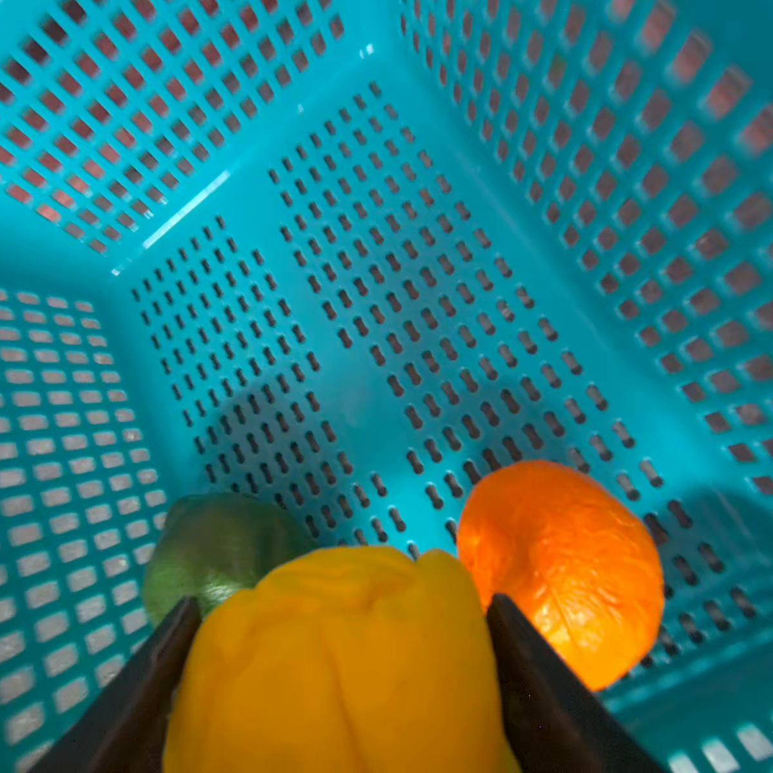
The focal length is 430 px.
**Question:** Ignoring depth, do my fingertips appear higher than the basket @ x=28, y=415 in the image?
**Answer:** No

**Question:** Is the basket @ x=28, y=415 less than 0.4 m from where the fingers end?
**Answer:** Yes

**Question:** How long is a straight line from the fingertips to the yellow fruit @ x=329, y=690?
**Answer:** Roughly 27 mm

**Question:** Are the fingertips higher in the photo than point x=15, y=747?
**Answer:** Yes

